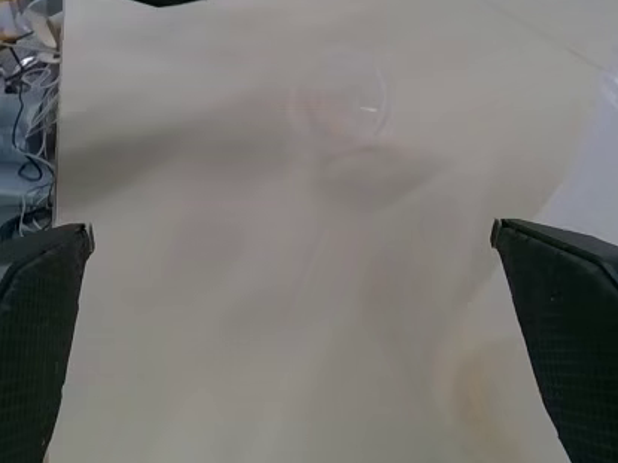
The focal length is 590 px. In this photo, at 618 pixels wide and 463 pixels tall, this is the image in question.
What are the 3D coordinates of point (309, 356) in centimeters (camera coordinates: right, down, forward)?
(0.0, 5.0, 24.1)

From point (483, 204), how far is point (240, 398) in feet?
0.571

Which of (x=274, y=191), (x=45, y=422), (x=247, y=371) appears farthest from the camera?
(x=274, y=191)

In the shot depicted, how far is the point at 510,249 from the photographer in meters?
0.102

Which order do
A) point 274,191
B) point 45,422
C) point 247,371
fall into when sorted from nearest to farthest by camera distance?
point 45,422 → point 247,371 → point 274,191

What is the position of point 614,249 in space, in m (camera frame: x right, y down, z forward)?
(0.041, 0.002, 0.083)

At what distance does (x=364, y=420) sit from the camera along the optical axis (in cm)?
21.9

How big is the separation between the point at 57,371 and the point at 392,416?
161 mm

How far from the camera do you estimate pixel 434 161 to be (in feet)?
1.175

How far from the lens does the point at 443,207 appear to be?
0.322 m

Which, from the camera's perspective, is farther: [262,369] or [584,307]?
[262,369]

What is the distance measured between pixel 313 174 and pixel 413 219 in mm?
66

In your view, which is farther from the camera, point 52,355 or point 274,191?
point 274,191

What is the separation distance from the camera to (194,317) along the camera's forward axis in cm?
25.6

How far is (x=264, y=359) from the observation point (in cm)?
23.9

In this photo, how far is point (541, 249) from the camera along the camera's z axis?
3.56 inches

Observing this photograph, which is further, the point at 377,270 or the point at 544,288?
the point at 377,270

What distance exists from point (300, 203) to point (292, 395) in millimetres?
124

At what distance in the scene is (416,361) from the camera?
24.1cm

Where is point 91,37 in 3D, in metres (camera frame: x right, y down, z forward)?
(-0.192, -0.171, 0.503)

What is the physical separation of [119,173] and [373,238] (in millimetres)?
155

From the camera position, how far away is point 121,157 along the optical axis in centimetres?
35.5

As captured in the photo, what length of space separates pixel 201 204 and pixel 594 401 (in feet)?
0.864
